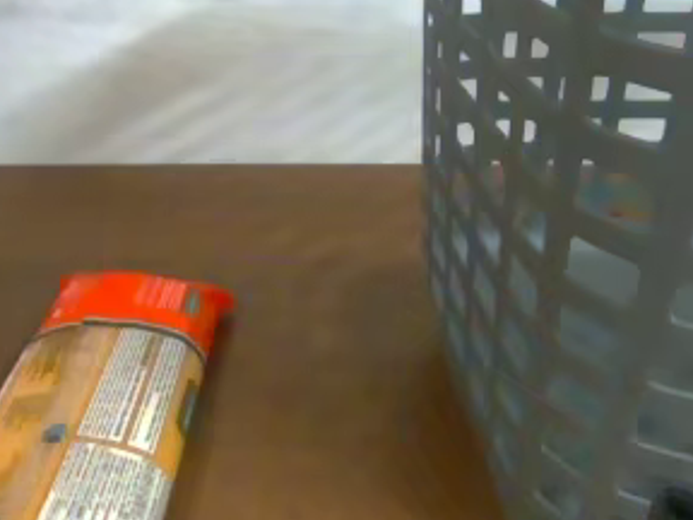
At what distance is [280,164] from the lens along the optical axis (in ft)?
2.063

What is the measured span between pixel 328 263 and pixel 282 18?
0.200 m

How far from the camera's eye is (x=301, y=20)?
0.579m

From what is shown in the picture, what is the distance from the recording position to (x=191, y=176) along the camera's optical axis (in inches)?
23.63

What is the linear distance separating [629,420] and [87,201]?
42.7 cm

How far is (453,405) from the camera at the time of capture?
38.6 centimetres

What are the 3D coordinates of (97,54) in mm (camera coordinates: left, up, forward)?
(187, 155, 571)

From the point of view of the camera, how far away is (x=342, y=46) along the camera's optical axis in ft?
1.945

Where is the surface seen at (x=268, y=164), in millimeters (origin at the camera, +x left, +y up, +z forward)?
(64, 76, 627)

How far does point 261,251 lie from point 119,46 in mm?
203

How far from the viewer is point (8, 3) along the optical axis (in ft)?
1.787

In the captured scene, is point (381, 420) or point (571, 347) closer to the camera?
point (571, 347)

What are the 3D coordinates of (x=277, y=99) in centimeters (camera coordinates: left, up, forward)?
(5.5, 12.4, 60.7)

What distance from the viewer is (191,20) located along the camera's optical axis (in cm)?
56.8

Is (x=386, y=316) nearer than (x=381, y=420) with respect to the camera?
No

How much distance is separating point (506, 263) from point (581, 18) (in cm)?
9.5

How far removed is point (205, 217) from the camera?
0.540 metres

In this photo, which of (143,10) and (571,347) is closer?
(571,347)

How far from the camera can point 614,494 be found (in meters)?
0.249

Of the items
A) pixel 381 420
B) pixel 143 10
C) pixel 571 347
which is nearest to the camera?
pixel 571 347

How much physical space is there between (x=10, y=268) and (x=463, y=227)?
0.970ft

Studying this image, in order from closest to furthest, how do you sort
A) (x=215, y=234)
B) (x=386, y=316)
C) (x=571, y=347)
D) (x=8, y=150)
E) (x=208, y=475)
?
(x=571, y=347) → (x=208, y=475) → (x=386, y=316) → (x=215, y=234) → (x=8, y=150)

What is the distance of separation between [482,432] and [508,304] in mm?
95
